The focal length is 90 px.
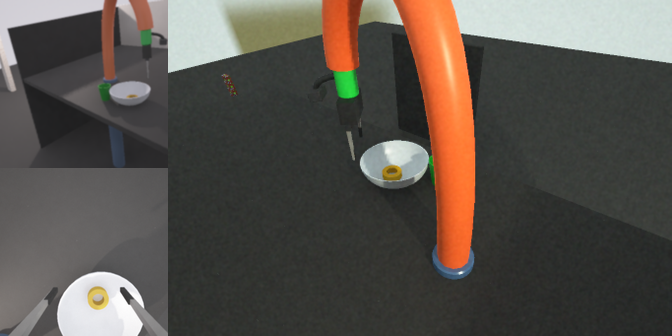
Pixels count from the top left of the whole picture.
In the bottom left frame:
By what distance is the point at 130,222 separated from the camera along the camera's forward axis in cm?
25.8

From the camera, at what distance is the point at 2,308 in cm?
28.5

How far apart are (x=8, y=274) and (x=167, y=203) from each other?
19.20 inches

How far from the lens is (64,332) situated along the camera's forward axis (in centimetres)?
22.2

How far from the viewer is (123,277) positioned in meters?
0.270

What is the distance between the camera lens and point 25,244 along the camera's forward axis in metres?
0.270

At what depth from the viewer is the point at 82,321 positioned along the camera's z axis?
0.864 ft

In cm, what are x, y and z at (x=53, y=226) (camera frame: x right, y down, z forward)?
(-8.4, -6.9, 26.4)

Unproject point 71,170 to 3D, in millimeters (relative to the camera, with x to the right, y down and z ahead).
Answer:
(-33, -216, 252)

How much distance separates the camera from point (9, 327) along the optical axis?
28.9cm

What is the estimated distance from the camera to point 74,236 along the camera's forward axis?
0.265 metres

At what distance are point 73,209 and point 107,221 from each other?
0.098m

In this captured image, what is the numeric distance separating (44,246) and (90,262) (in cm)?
13.4

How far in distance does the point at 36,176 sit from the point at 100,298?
37.6 centimetres
